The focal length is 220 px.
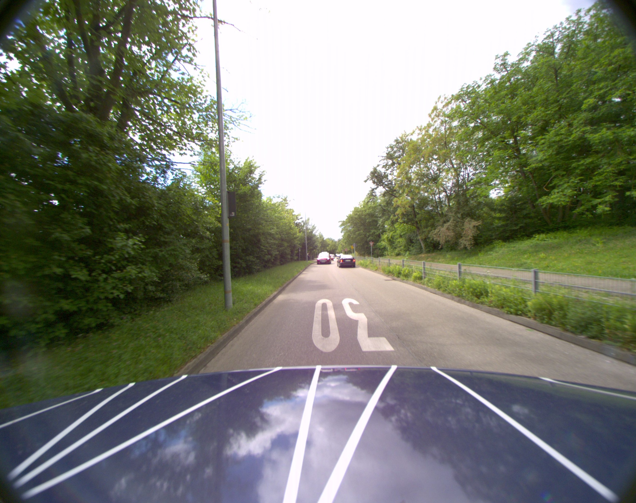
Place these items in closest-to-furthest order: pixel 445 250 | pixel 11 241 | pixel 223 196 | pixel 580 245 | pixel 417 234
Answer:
1. pixel 11 241
2. pixel 223 196
3. pixel 580 245
4. pixel 445 250
5. pixel 417 234

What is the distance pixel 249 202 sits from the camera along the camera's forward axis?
36.2 feet

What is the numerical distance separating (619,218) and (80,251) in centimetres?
3357

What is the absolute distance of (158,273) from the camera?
15.7ft

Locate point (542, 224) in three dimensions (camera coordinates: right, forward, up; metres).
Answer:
(18.14, 18.11, 2.39)

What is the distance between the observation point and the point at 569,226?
17.2 metres

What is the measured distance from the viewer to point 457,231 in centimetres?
1911

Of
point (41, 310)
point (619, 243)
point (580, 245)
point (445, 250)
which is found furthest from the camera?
point (445, 250)

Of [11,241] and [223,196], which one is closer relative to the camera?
[11,241]

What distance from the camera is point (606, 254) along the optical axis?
34.2ft

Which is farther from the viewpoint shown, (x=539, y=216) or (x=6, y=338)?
(x=539, y=216)

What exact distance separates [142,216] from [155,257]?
0.88 m

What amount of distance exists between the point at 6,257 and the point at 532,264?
1836cm

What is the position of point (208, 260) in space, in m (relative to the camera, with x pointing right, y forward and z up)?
(-4.77, 9.60, -0.30)

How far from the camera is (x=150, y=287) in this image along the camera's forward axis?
4491 millimetres

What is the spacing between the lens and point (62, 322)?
325 centimetres

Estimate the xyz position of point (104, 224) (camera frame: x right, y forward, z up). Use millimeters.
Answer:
(-3434, 3576, 466)

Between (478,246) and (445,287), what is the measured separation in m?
17.9

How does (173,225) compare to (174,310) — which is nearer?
(173,225)

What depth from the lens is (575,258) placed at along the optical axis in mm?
11319

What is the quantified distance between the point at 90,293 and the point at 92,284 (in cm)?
50

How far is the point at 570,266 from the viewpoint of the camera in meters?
10.8

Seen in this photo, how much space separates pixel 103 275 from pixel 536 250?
20.6 meters
